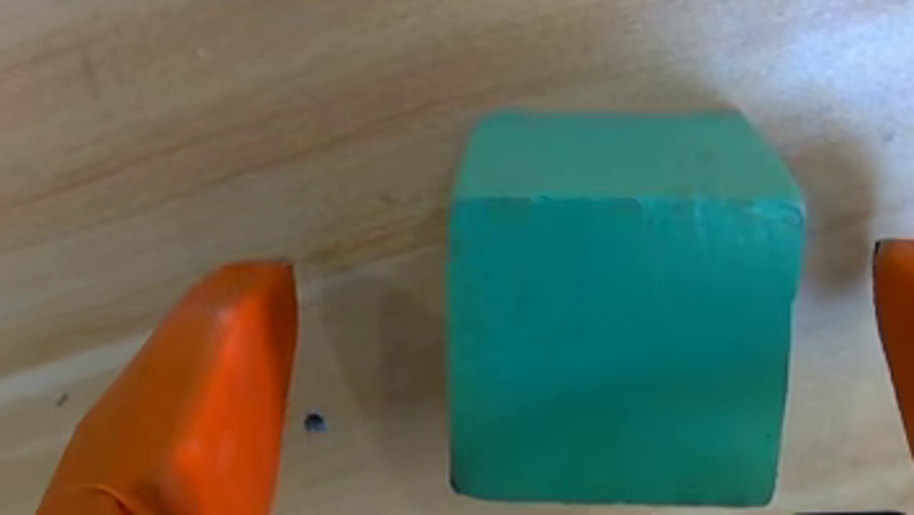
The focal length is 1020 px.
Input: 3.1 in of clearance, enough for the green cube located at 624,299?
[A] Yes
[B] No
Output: A
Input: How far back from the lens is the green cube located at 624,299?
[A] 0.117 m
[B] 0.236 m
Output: A
